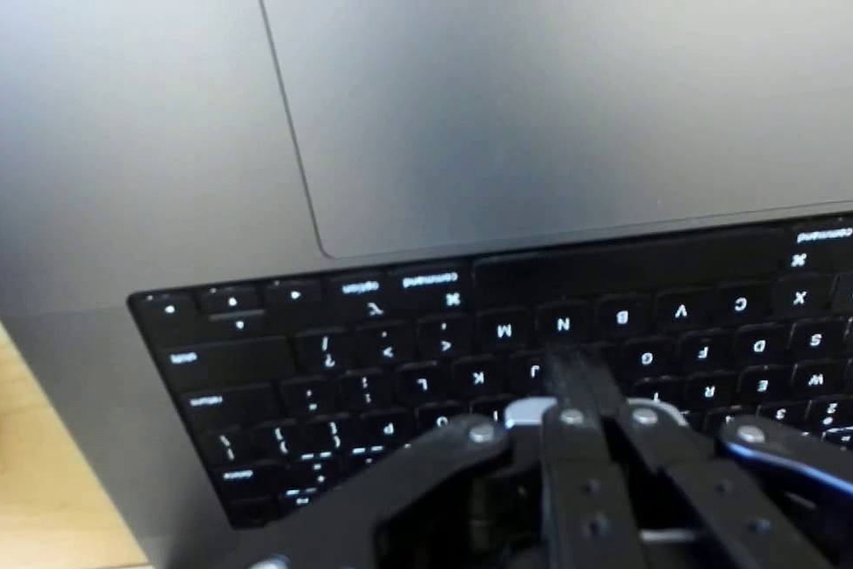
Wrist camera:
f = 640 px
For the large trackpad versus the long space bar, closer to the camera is the large trackpad.
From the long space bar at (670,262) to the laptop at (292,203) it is 11.3 cm.
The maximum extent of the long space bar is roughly 9.5 cm.
